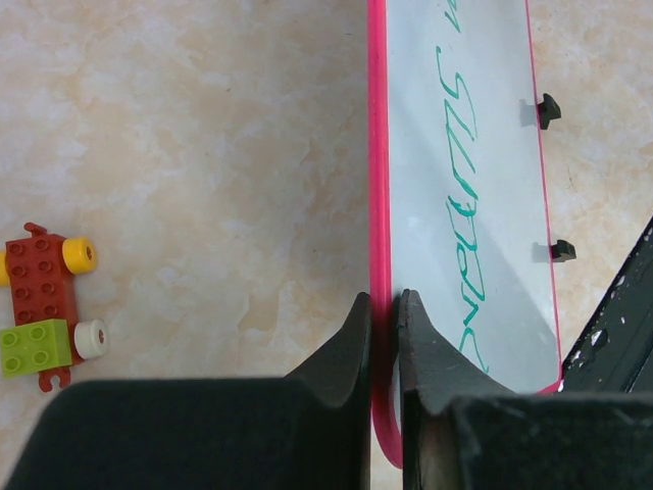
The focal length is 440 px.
the small brick toy car @ (49,342) horizontal side vs hand:
left
the red-rimmed whiteboard @ (458,193) left-right relation to gripper:
right
